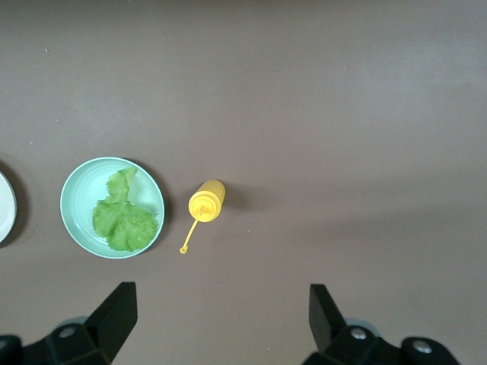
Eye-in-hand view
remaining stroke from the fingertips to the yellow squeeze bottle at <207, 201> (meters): 0.27
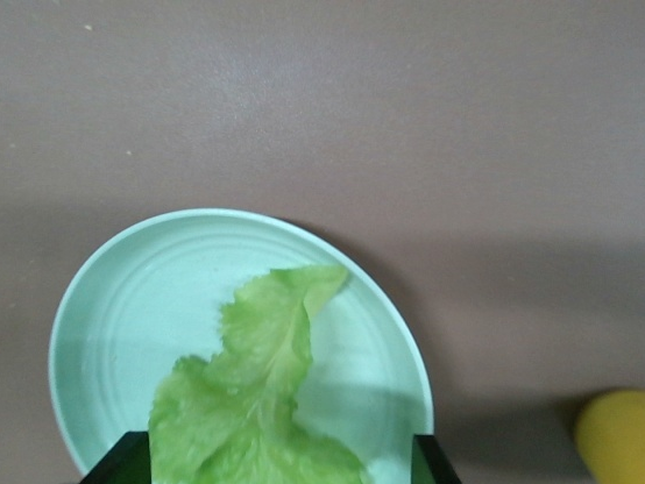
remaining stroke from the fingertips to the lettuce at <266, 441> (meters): 0.07
